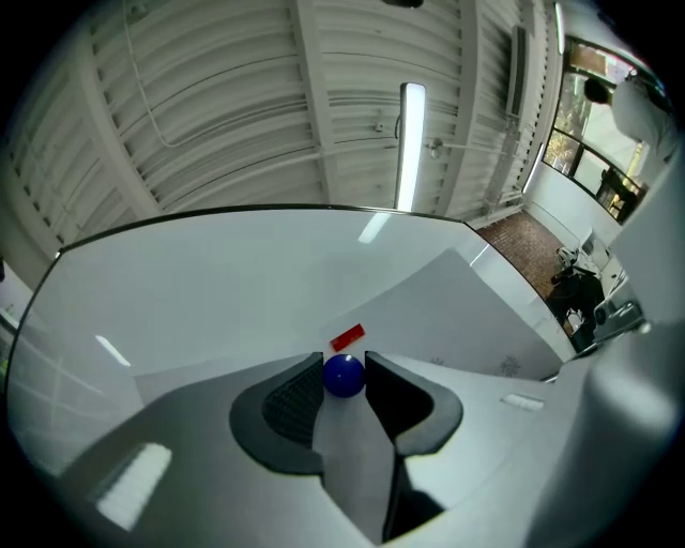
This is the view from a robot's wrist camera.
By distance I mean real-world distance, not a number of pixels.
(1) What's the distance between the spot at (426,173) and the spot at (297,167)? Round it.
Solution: 1.6 metres
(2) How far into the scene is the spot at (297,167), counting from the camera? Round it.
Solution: 1.2 metres
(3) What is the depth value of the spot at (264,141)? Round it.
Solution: 1.0 metres
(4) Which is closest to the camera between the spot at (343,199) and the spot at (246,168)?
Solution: The spot at (246,168)
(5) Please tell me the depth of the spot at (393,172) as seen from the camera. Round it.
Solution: 1.6 metres
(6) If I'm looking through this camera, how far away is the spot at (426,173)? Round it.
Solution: 1.7 metres
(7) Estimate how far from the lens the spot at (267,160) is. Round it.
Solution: 1.1 metres
